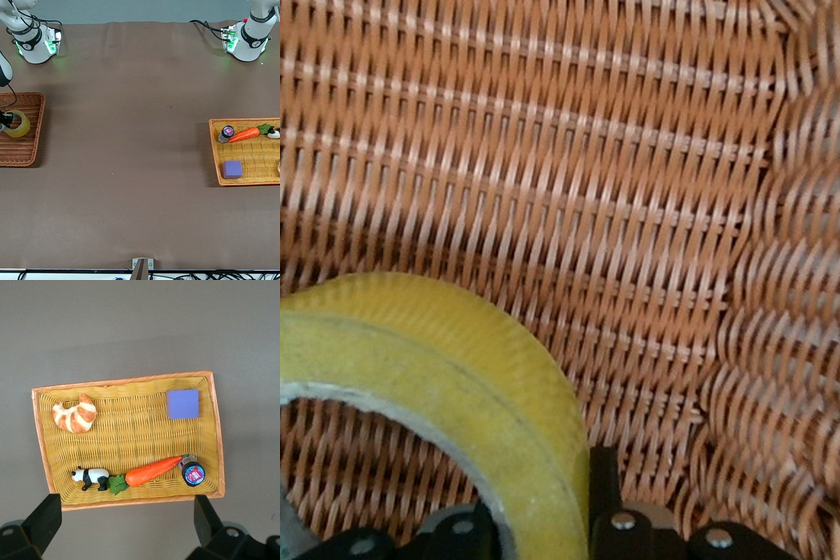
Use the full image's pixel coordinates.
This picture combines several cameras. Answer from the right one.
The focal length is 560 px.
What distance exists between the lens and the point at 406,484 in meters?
0.202

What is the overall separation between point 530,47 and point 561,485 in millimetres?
130

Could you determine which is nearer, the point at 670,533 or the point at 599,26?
the point at 670,533

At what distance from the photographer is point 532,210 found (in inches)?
7.21

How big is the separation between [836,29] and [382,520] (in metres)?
0.219

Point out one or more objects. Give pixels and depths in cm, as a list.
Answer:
- tape (387,347): 10.8 cm

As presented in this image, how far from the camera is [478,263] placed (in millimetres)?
188

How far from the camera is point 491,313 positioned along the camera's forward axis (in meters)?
0.139

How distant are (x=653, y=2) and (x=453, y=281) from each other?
0.358ft

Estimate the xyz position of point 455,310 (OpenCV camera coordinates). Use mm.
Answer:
(-24, 7, 129)

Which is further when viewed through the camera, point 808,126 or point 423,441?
point 423,441

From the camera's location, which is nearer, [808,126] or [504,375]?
[504,375]

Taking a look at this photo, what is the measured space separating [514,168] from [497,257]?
0.030m

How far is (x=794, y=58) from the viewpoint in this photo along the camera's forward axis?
0.173 meters

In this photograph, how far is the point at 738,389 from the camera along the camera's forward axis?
0.572 feet

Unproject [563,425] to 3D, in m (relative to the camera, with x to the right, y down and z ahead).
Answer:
(0.001, 0.033, 0.128)

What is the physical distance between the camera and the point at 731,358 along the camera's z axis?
0.181 metres

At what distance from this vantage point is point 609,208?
0.181 meters
